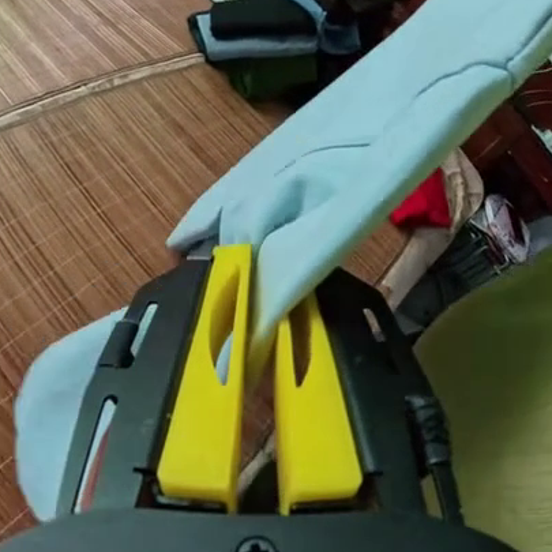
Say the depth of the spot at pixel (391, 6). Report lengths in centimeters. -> 114.0 centimeters
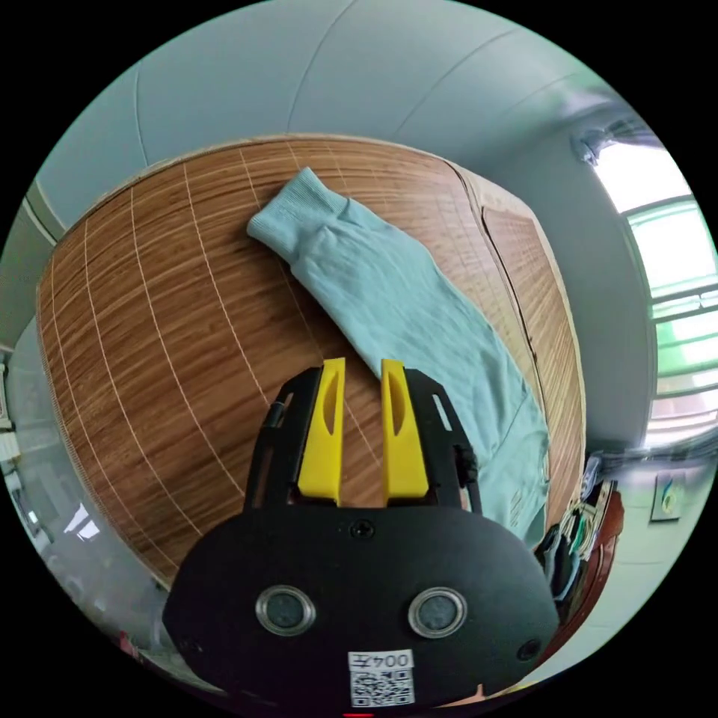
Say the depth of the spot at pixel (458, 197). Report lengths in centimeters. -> 32.0 centimeters
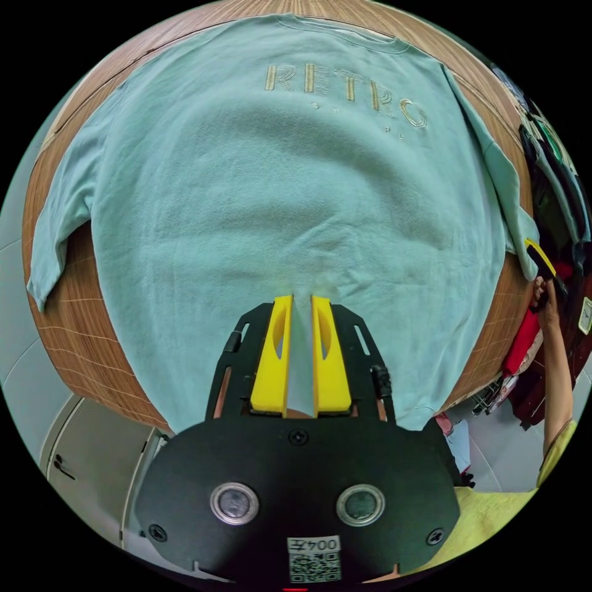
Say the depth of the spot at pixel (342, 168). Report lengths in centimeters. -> 12.0 centimeters
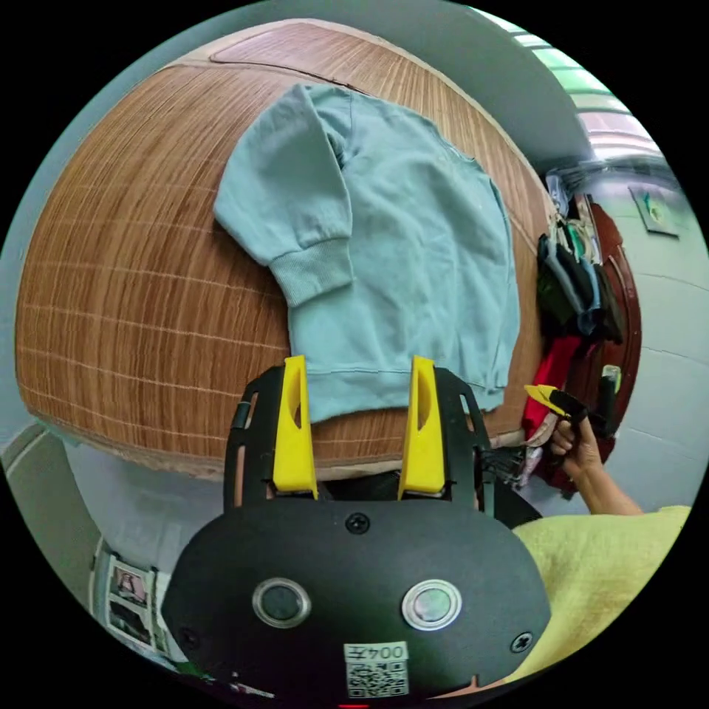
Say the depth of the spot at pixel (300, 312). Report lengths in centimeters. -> 26.4 centimeters
